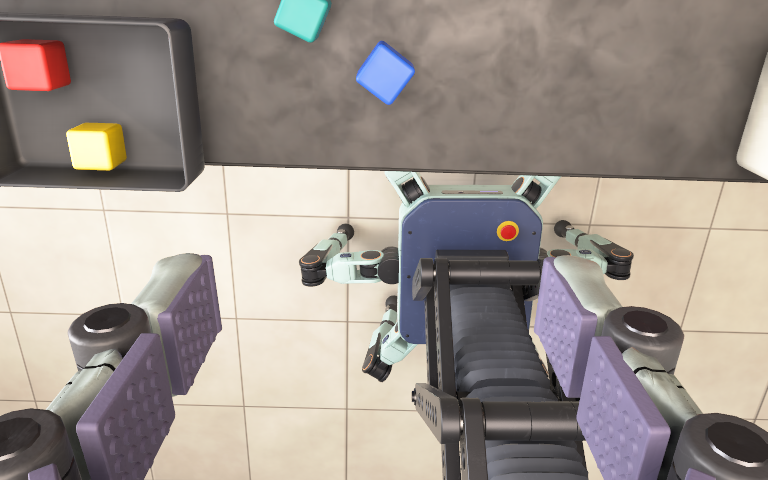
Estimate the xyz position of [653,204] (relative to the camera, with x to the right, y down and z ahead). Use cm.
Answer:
(72.5, -9.6, 152.3)

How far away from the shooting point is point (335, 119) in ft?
1.728

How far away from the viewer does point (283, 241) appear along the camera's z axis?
1567mm

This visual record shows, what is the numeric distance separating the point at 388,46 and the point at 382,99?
0.044 meters

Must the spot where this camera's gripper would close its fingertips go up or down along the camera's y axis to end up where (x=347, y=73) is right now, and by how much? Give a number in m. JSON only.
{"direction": "up", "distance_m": 0.168}

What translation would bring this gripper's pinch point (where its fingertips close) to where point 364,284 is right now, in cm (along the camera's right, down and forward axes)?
(-5.4, 11.0, 148.4)

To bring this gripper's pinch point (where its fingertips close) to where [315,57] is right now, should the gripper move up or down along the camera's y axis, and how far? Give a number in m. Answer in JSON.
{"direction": "up", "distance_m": 0.180}

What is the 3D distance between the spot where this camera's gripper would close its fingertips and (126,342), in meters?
0.056

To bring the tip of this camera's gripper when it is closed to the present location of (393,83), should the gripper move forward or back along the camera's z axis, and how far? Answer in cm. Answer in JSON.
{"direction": "forward", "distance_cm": 33.7}

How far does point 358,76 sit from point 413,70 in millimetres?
46

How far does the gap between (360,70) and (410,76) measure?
0.042 meters

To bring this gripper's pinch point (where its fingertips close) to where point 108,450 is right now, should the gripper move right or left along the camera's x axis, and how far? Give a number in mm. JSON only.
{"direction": "left", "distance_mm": 44}

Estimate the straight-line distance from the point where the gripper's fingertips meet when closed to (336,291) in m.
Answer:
1.505

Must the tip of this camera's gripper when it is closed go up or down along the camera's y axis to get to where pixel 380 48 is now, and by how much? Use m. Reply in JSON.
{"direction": "up", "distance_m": 0.175}

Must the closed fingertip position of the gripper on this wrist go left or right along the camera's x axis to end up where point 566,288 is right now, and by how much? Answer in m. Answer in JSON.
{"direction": "right", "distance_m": 0.043}

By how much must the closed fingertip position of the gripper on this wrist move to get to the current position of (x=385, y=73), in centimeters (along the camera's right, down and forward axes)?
(0.3, -15.7, 33.4)

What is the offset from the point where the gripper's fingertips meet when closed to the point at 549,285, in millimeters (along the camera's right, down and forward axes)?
(42, -7, 0)

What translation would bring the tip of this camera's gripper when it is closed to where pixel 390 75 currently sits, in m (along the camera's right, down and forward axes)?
(0.007, -0.156, 0.335)

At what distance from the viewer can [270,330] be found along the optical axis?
1.687 metres

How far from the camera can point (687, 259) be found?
159.1 cm
